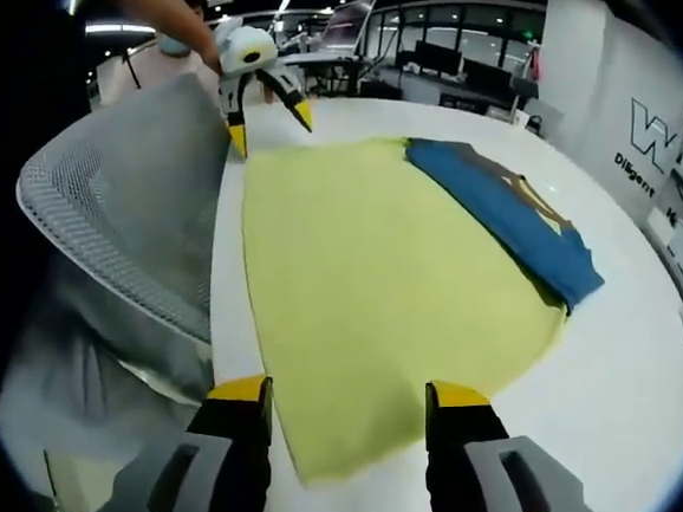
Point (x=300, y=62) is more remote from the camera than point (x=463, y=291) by 39.6 cm.
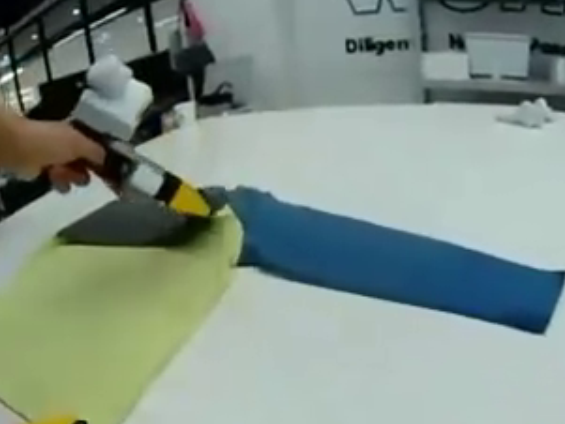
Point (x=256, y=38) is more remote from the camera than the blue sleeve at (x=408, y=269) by 228.7 cm.
